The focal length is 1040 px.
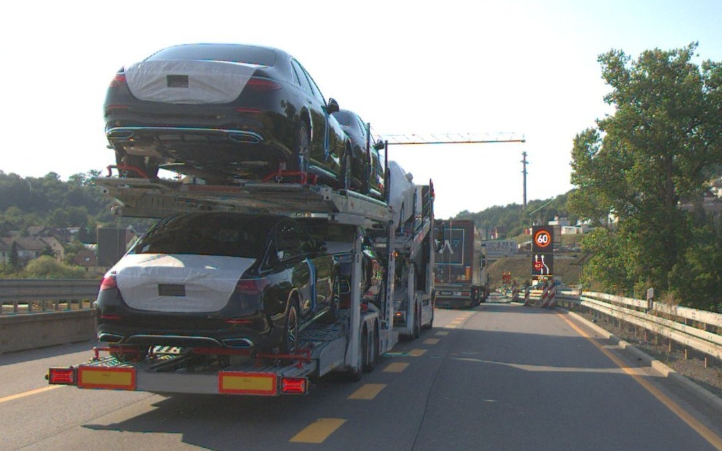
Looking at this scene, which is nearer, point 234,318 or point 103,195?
point 234,318

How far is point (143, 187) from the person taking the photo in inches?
438

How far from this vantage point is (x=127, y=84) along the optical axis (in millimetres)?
9926

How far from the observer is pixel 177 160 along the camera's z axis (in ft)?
35.3

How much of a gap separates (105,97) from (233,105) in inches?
45.7

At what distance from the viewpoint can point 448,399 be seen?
12366mm

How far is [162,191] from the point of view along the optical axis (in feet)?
36.2

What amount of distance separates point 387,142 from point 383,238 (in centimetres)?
488

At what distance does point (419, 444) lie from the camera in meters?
9.12

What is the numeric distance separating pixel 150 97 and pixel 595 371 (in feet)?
29.7

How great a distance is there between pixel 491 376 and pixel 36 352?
8.05 meters

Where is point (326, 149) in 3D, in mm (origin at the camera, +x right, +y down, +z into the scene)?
(-397, -840, 12200)

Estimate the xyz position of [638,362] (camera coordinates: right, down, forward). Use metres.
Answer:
(4.87, 2.30, 17.85)

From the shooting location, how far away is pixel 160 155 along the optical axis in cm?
1079

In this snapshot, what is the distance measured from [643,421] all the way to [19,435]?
604cm

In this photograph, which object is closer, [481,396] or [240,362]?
[240,362]

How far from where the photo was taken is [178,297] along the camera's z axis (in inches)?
386

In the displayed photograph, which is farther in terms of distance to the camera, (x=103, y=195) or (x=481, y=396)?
(x=481, y=396)

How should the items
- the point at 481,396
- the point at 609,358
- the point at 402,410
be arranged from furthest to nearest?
1. the point at 609,358
2. the point at 481,396
3. the point at 402,410

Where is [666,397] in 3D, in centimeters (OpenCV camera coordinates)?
(385, 207, 1275)

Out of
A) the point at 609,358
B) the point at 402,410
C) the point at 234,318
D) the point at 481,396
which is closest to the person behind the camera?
the point at 234,318

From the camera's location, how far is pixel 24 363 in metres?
16.4

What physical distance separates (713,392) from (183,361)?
20.9 ft
